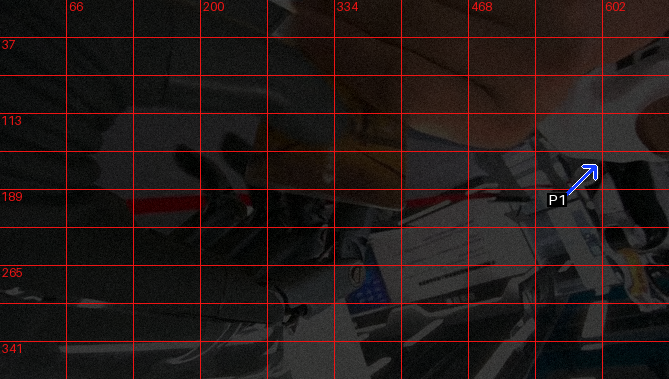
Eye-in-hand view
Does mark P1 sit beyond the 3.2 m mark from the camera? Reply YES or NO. NO
